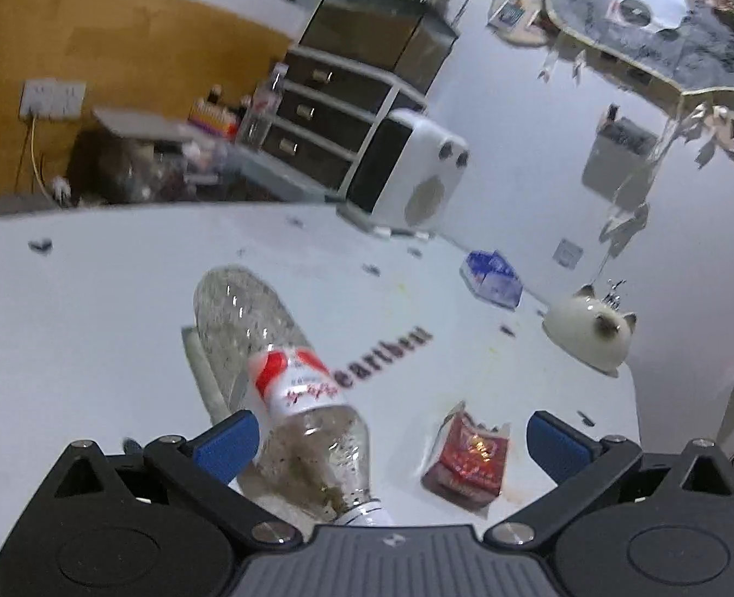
- What's the distance from my viewpoint to the spot at pixel (470, 456)? (in cm) Number only.
= 28.2
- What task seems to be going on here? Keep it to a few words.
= Possibly picking items off a table
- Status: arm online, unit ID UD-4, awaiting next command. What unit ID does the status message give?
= The unit ID is UD-4.
- From this vantage point, how far off is point (593, 347)? (in cm) Number only.
= 62.6
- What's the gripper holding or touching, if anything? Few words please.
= Nothing, it looks empty
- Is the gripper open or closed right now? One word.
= Open
